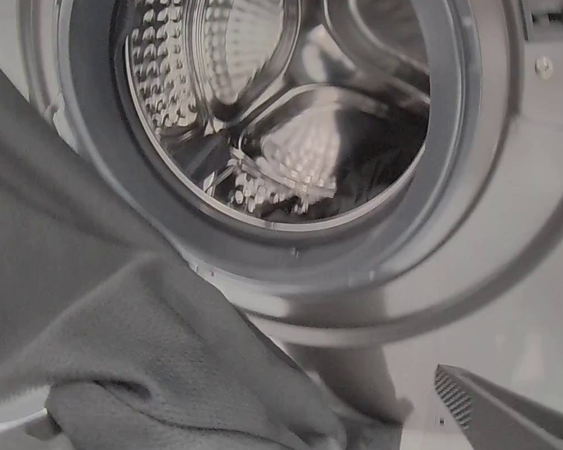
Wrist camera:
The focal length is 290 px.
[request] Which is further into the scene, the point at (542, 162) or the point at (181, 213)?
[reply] the point at (181, 213)
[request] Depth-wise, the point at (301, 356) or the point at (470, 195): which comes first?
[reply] the point at (470, 195)
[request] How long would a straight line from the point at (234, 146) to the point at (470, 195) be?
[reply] roughly 46.9 centimeters
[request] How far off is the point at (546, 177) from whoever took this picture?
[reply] roughly 10.9 centimeters
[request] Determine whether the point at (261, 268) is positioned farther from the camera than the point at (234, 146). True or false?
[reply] false
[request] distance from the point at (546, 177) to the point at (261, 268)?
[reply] roughly 21.8 centimeters
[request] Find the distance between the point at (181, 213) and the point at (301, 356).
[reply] roughly 20.2 centimeters
